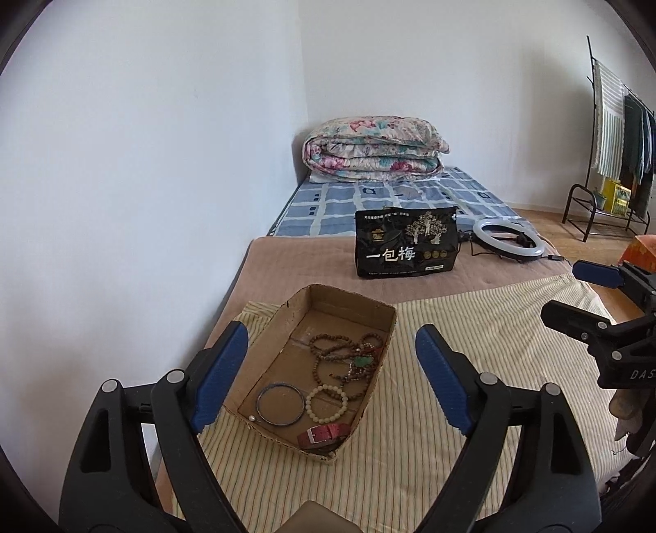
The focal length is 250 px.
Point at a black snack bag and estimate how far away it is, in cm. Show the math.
Location: (406, 246)
Opposite edges: (404, 208), (408, 276)
Size in pixels = √((408 − 404)² + (276 − 208)²) = 68 px
Actual size ≈ 15.1 cm
Distance = focal length × actual size / size in pixels = 250 × 15.1 / 68 = 55.5 cm
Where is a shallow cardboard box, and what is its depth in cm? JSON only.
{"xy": [348, 306], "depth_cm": 43.3}
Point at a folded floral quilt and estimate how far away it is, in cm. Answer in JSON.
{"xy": [373, 150], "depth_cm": 114.9}
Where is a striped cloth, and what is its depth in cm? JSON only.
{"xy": [403, 383], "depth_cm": 33.6}
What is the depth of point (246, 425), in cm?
28.8
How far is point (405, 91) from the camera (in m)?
1.331
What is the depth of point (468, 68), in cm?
115.9
